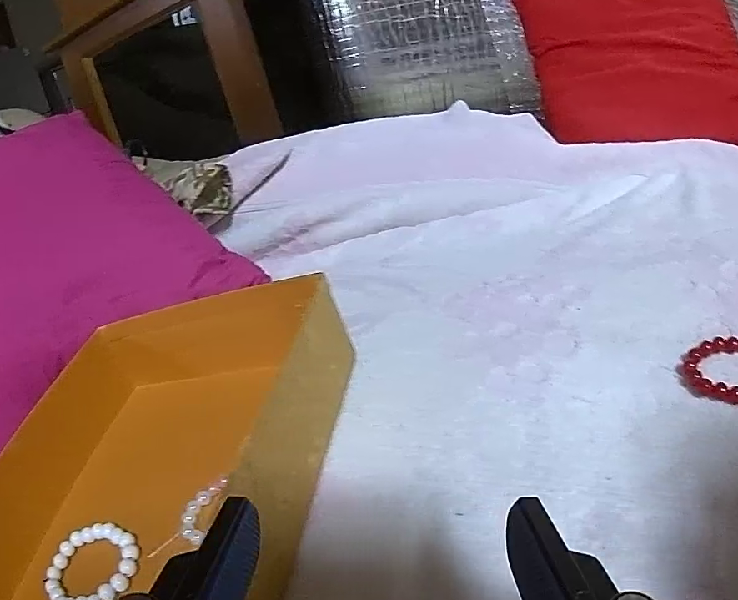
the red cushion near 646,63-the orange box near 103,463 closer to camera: the orange box
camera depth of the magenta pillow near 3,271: 37 cm
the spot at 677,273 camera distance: 32 cm
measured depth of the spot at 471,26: 88 cm
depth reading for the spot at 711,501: 17 cm
